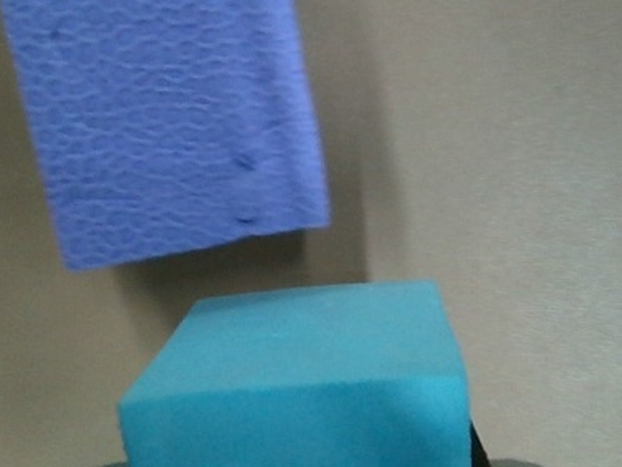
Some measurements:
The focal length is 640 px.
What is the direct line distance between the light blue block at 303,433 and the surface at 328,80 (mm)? roughly 116mm
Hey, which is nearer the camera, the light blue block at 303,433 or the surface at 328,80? the light blue block at 303,433
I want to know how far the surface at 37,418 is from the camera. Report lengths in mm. roughly 237mm
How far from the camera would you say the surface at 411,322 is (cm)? roughly 14.7cm
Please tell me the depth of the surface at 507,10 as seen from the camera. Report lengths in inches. roughly 7.3in
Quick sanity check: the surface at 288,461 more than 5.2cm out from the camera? yes
